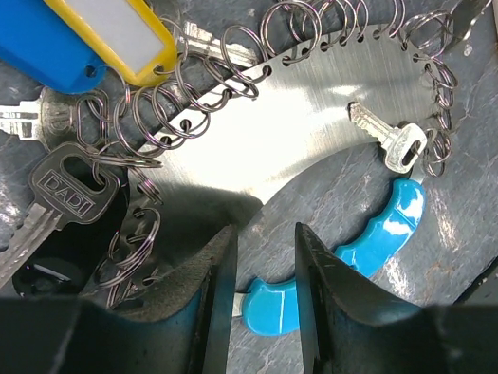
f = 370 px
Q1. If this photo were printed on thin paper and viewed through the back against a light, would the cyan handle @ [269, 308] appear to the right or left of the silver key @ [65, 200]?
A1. left

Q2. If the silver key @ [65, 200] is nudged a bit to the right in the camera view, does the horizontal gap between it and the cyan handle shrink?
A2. yes

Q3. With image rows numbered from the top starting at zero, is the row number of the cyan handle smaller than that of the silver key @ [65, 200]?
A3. no

